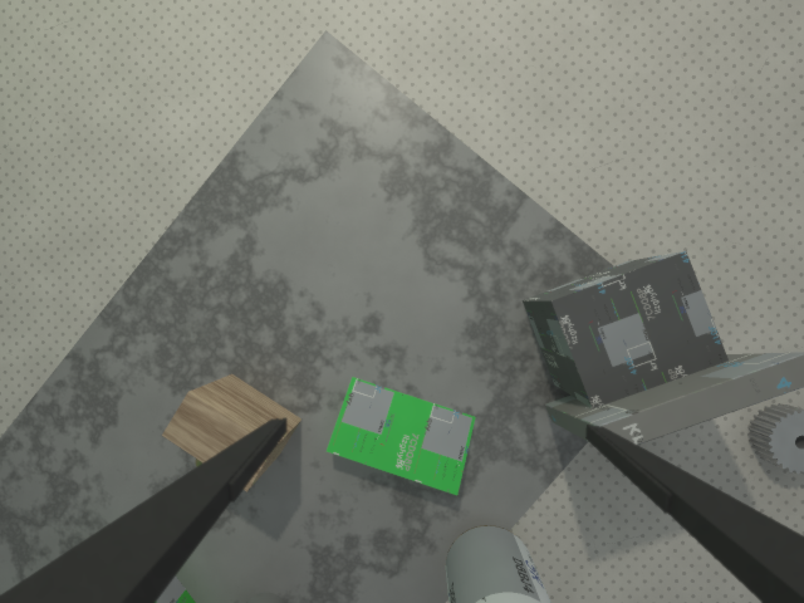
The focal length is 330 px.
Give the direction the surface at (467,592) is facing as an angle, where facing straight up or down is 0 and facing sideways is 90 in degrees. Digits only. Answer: 90
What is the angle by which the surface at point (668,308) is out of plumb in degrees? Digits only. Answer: 90
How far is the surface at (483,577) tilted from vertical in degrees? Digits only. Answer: 0
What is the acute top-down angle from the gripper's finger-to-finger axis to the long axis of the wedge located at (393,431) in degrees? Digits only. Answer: 16
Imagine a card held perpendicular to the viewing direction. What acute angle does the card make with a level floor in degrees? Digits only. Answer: 3
